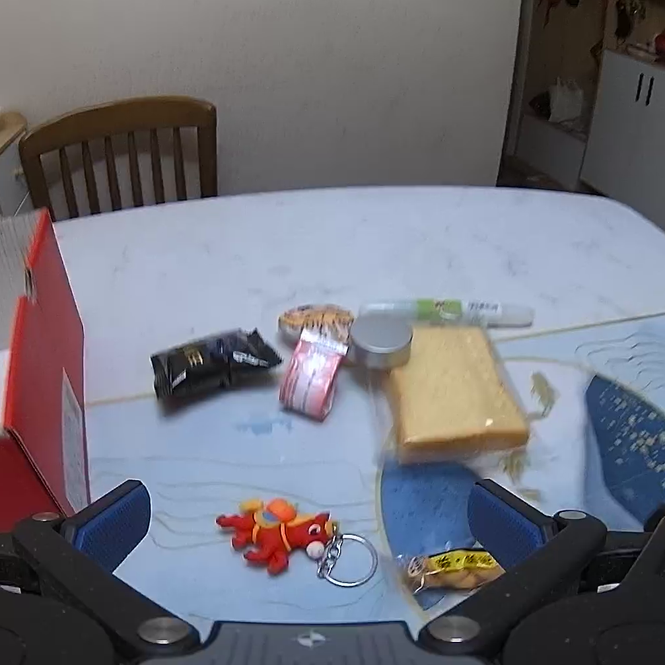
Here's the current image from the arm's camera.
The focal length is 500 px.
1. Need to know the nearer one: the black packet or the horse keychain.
the horse keychain
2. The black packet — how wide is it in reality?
about 1.4 inches
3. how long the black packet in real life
about 3.1 inches
